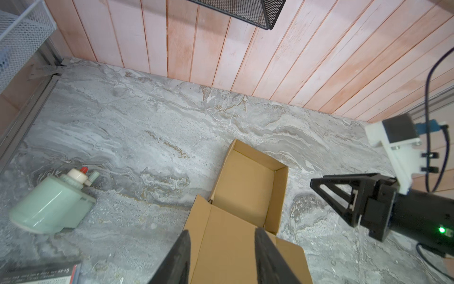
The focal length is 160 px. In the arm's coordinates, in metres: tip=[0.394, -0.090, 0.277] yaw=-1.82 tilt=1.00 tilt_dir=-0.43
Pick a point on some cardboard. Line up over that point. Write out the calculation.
Cardboard: pixel (248, 192)
Going straight down, the gripper lands at: (185, 241)
Error right in the image ≈ 0.143 m
Error up in the image ≈ 0.096 m
Image right, in the arm's axes = (cos(yaw), sin(yaw)) = (cos(-1.82), sin(-1.82)) = (-0.247, -0.969)
Image up, in the arm's axes = (-sin(yaw), cos(yaw)) = (0.969, -0.247)
Move = error right · image right + error up · image up = 0.143 · (-0.247, -0.969) + 0.096 · (0.969, -0.247) = (0.058, -0.162) m
Target = tip + move = (0.394, -0.090) + (0.058, -0.162) = (0.452, -0.252) m
Length of the move = √(0.058² + (-0.162)²) = 0.172 m
Lined up before the move (within 0.02 m)? 0.172 ≥ 0.02, so no
